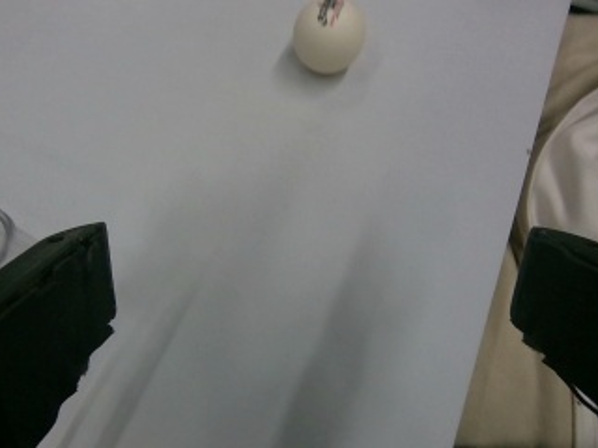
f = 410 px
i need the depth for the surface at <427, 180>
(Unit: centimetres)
Around 22.1 cm.

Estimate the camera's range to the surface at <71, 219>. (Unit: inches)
Close to 8.2 in.

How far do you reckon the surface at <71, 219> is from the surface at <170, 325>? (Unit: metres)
approx 0.080 m

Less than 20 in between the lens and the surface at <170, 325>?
Yes.

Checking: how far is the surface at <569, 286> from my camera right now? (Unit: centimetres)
That's 7.8 cm.

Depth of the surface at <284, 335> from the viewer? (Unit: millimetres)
Estimated at 189 mm.

